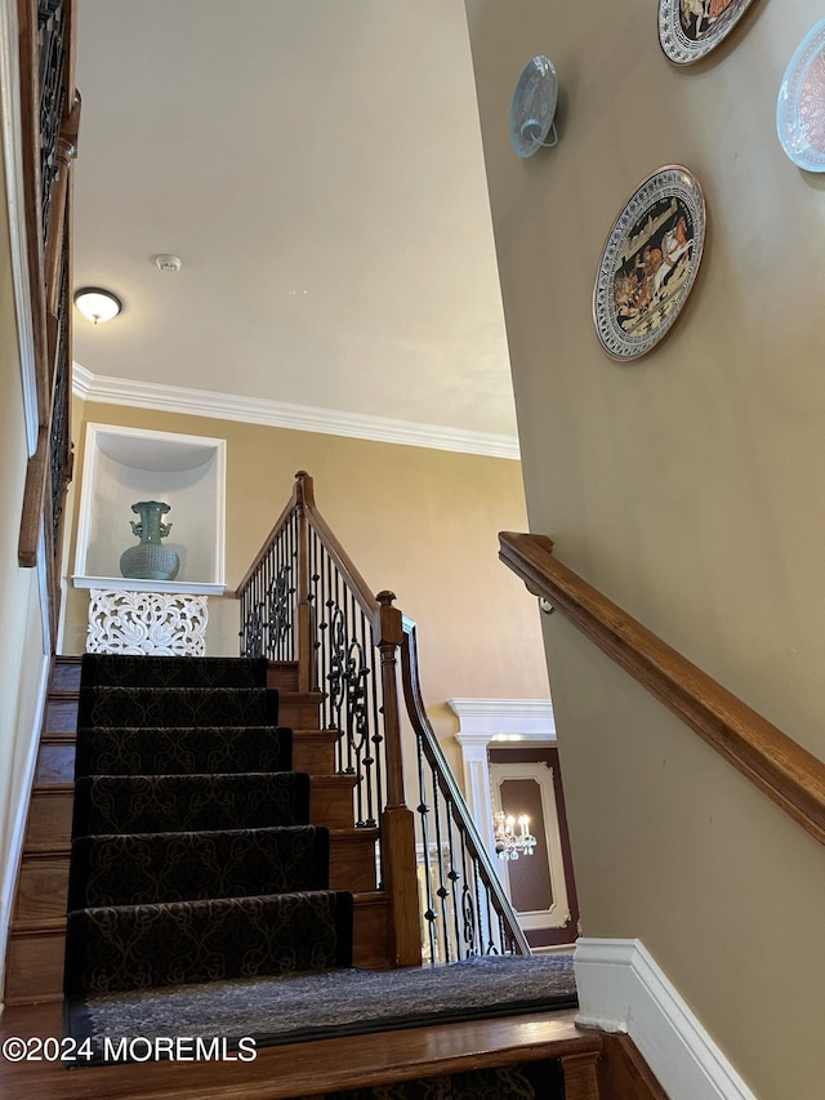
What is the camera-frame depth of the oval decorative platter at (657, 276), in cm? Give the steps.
Edges: (687, 169), (612, 358)
True size across the view ≈ 40.0 cm
Size in pixels = √((687 − 612)² + (358 − 169)²) = 203 px
Focal length ≈ 850 px
Depth = focal length × true size ÷ size in pixels = 850 × 40.0 ÷ 203 = 167.5 cm
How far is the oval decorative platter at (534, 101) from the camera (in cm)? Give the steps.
Edges: (534, 57), (533, 156)
True size across the view ≈ 24.1 cm
Size in pixels = √((534 − 533)² + (156 − 57)²) = 99 px
Depth = focal length × true size ÷ size in pixels = 850 × 24.1 ÷ 99 = 206.9 cm
